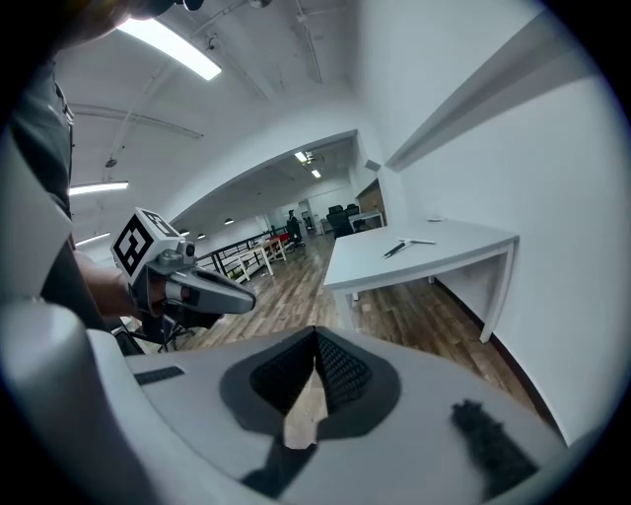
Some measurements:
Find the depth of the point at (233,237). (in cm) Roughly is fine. 515
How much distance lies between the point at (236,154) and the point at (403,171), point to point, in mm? 2757
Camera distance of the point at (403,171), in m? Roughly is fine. 1.59
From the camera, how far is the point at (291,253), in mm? 5376
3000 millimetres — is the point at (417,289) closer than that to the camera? yes
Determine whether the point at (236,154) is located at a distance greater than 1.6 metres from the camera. yes
